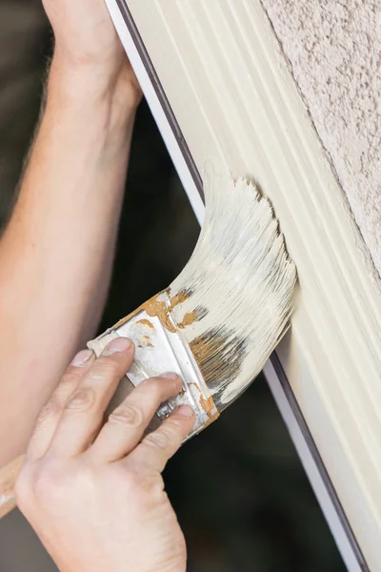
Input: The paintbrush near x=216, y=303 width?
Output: ~6.8 centimeters
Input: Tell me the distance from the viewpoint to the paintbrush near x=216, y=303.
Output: ~46.5 centimeters
